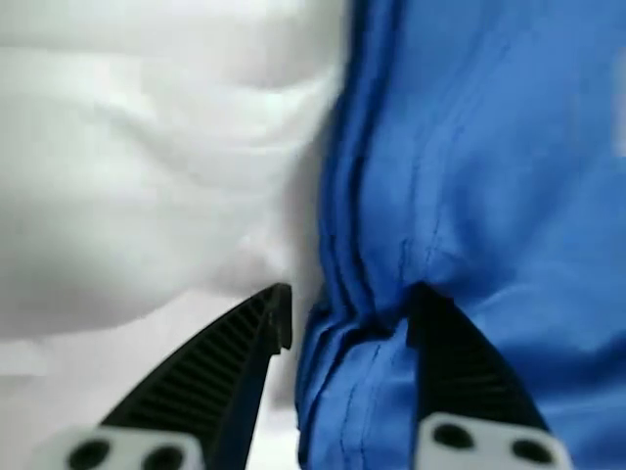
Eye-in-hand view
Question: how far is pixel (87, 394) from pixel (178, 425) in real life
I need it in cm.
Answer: ~8.8 centimeters.

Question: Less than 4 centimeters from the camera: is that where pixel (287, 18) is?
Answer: No.

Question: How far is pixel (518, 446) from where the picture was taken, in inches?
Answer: ~3.0 inches.

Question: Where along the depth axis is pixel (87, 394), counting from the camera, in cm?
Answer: ~15.0 centimeters.

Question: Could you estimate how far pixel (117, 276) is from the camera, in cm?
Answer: ~12.3 centimeters.

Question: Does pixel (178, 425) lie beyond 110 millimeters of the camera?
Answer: No.

